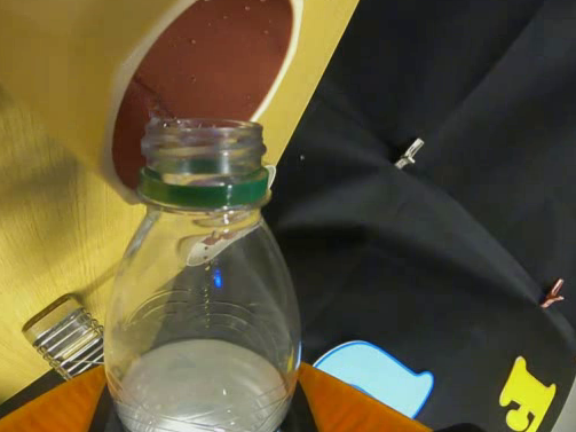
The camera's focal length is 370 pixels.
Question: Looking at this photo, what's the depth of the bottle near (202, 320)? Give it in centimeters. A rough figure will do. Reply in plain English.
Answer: From the viewpoint of this photo, the bottle near (202, 320) is 9 cm away.

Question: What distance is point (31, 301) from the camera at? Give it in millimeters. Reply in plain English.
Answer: The z-distance from the camera to point (31, 301) is 284 mm.

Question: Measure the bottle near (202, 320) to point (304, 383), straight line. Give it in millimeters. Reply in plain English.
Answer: The bottle near (202, 320) and point (304, 383) are 56 mm apart.

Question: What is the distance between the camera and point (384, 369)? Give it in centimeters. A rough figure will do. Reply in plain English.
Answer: From the viewpoint of this photo, point (384, 369) is 71 cm away.

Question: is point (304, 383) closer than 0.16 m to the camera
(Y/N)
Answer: Y.

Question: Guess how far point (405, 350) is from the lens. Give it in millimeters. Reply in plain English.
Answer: The depth of point (405, 350) is 759 mm.

